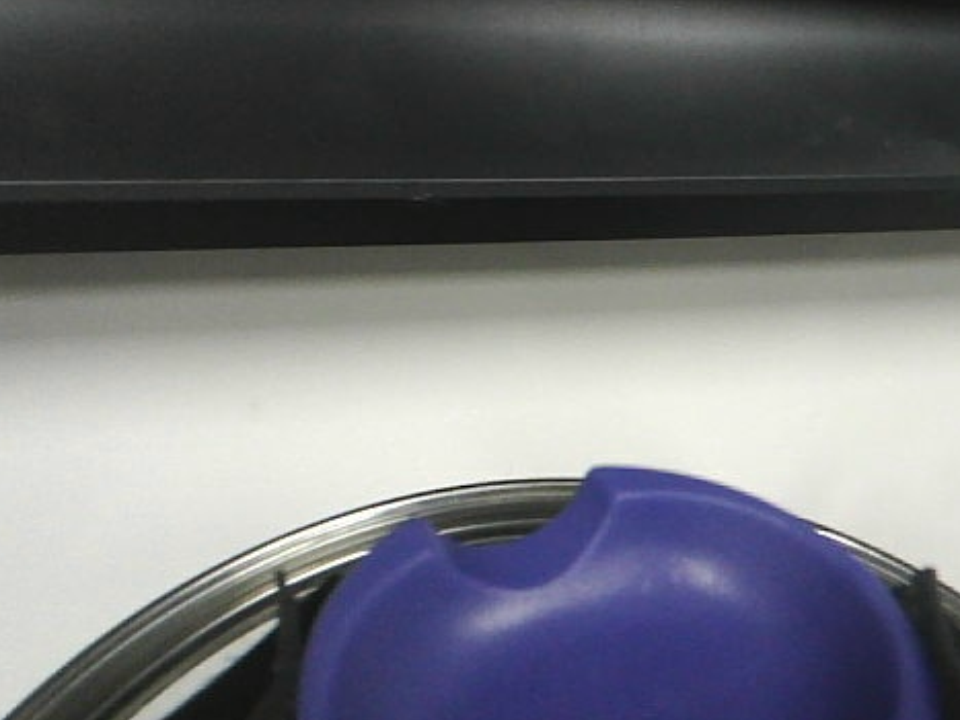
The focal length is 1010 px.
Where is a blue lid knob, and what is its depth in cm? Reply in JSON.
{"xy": [658, 694], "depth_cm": 9.8}
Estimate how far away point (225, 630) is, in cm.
13.8
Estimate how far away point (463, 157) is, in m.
0.34
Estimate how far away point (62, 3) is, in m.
0.31
